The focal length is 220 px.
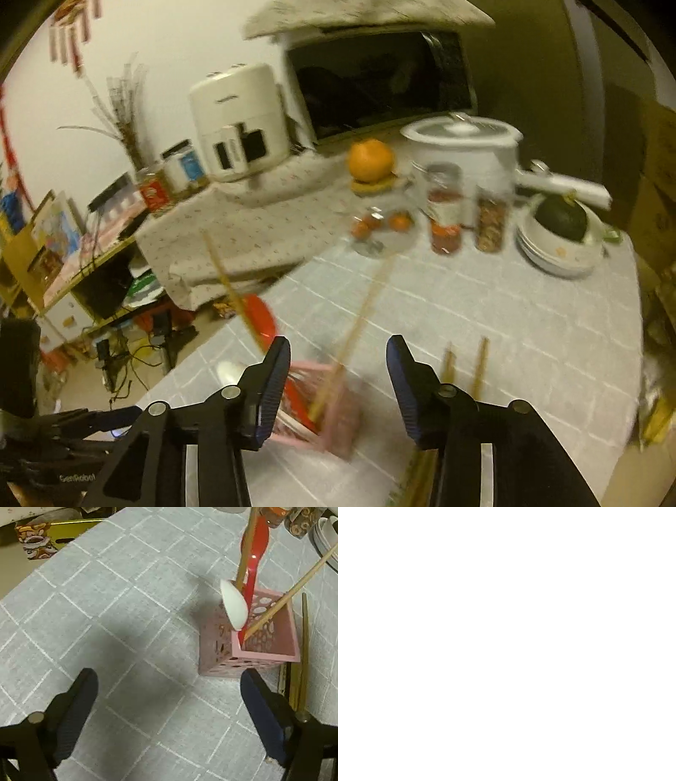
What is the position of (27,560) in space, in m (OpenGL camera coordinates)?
(-0.424, 0.233, -0.532)

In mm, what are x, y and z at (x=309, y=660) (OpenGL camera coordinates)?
(226, -33, -312)

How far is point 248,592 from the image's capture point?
0.19m

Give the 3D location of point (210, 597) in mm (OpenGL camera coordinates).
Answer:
(60, 65, -308)

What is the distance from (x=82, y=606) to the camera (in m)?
0.26

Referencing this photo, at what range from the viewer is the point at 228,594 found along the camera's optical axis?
0.15 metres

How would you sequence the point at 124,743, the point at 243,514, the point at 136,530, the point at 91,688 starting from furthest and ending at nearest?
1. the point at 243,514
2. the point at 136,530
3. the point at 124,743
4. the point at 91,688

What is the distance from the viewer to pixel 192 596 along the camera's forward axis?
0.989 ft

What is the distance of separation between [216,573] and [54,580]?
0.778 feet

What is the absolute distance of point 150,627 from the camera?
0.901 feet

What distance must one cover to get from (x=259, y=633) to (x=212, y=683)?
0.08 metres

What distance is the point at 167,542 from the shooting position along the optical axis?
1.067ft

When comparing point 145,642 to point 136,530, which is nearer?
point 145,642

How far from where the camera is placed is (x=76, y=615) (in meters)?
0.26

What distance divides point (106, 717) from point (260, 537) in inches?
9.22

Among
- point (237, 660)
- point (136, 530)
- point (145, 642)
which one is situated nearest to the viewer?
point (237, 660)

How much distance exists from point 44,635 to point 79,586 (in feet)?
0.26

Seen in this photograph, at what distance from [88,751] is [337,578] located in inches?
23.46

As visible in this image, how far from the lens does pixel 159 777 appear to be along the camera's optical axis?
22.0cm

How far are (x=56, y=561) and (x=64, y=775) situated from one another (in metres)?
0.28

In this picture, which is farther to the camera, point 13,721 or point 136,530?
point 136,530

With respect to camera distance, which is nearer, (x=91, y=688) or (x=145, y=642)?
(x=91, y=688)

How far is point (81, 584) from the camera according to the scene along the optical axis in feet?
0.89
